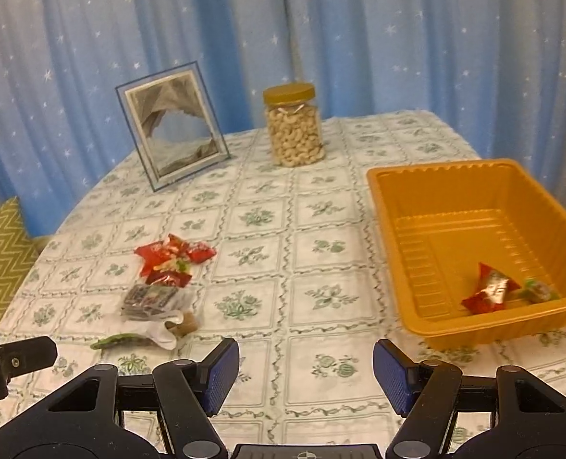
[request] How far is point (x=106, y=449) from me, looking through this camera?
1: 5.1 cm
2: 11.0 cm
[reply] 1
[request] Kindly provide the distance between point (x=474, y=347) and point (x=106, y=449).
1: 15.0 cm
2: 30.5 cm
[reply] 2
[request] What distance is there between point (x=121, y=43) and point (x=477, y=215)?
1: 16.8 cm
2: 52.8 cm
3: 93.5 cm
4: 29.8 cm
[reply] 3
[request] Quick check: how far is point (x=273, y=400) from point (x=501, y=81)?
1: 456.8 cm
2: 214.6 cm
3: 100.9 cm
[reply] 3
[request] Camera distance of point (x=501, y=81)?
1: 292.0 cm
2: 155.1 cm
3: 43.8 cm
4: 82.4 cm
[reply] 4
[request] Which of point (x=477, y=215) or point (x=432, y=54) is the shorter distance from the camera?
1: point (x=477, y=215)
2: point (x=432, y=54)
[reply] 1
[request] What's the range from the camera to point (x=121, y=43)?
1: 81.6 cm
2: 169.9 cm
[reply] 1
